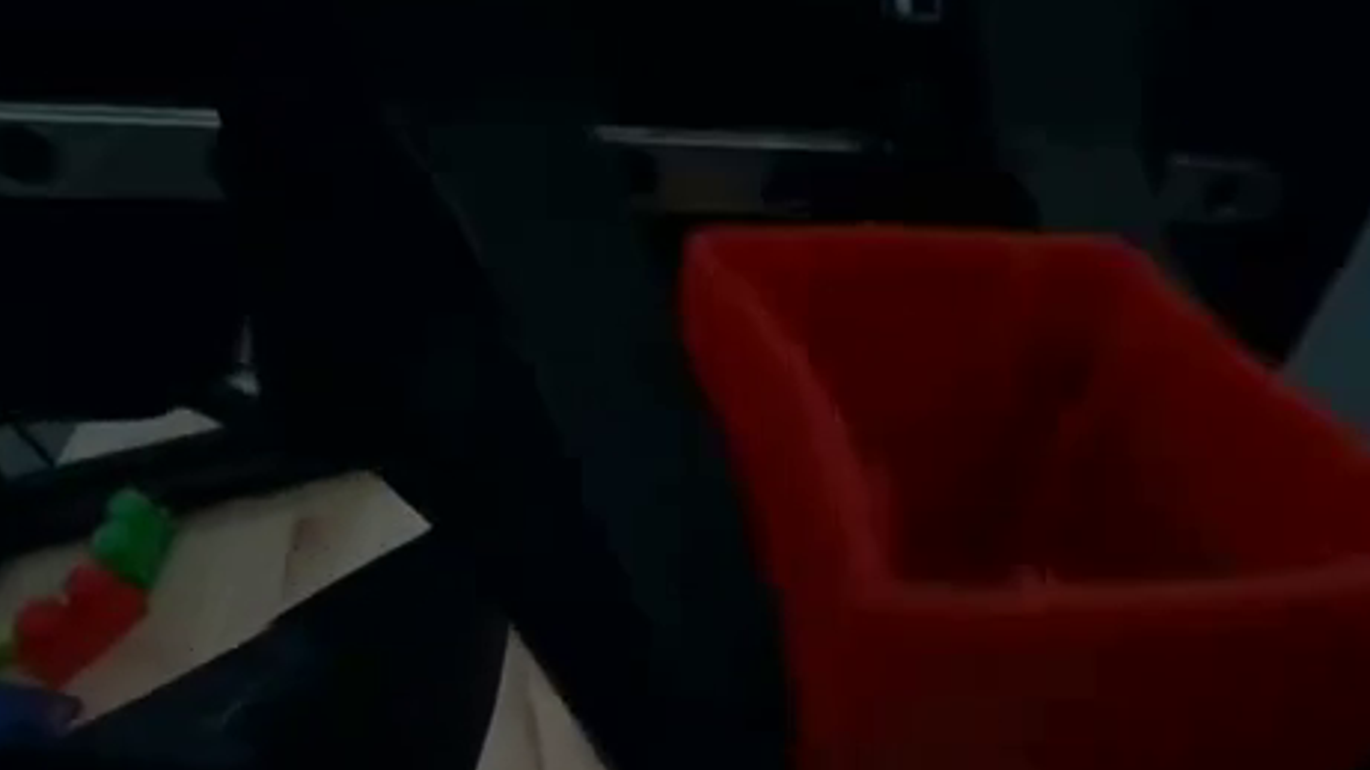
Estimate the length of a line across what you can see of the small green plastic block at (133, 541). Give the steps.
Actual span ≈ 5.1 cm
Endpoints: (116, 576), (152, 504)
Span in pixels = sqrt((152 - 116)^2 + (576 - 504)^2) = 80 px
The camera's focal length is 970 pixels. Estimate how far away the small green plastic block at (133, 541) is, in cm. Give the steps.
Distance from the camera = focal length * actual span / span in pixels = 970 * 5.1 / 80 = 61.8 cm
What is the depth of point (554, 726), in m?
0.464
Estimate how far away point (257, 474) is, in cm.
66.8
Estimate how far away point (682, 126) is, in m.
0.113
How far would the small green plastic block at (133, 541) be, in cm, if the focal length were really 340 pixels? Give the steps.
Distance from the camera = focal length * actual span / span in pixels = 340 * 5.1 / 80 = 21.7 cm
